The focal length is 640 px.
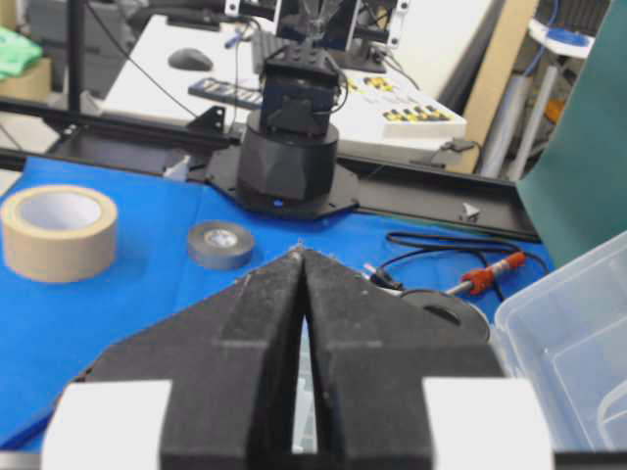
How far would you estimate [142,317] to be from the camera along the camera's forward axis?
576 mm

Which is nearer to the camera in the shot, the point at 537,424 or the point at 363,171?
the point at 537,424

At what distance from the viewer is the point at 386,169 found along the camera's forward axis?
913 mm

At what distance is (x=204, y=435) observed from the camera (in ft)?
0.252

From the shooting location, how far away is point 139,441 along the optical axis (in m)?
0.077

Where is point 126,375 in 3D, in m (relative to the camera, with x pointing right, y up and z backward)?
(-0.024, -0.017, -0.082)

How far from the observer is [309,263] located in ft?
0.469

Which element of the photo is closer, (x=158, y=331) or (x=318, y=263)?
(x=158, y=331)

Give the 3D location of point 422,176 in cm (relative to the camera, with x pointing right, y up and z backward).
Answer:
(16.1, 9.6, -90.6)

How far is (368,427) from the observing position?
7.7 centimetres

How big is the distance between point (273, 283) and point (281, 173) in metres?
0.635

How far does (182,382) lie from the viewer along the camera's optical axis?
81 millimetres

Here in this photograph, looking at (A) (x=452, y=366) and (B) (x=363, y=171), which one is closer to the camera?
(A) (x=452, y=366)

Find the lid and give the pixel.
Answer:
(568, 305)

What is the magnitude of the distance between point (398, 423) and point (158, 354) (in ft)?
0.113

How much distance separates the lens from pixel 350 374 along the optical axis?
84 millimetres
